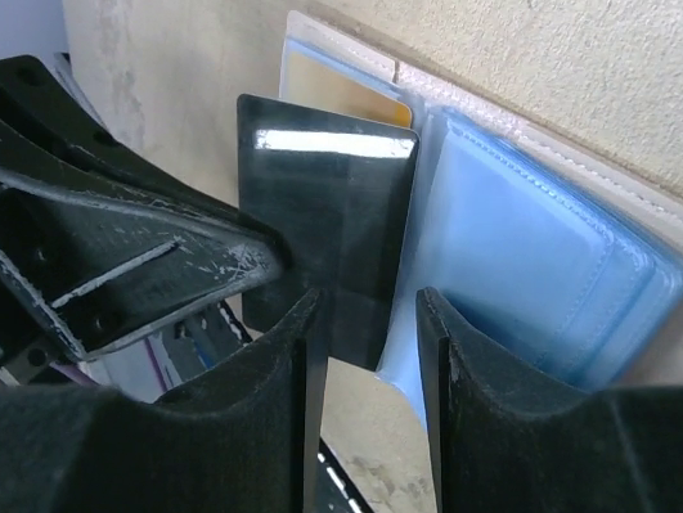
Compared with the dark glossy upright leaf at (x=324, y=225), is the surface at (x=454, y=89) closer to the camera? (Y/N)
Y
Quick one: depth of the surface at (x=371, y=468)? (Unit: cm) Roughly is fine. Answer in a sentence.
The surface at (x=371, y=468) has a depth from the camera of 21 cm.
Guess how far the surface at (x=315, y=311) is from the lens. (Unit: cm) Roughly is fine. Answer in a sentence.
The surface at (x=315, y=311) has a depth from the camera of 12 cm.
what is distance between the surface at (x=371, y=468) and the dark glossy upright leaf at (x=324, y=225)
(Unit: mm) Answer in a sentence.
The segment joining the surface at (x=371, y=468) and the dark glossy upright leaf at (x=324, y=225) has a length of 117 mm.
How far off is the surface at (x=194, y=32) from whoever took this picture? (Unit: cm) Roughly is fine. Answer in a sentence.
The surface at (x=194, y=32) appears at a camera distance of 26 cm.
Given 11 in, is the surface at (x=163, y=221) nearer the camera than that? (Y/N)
Y
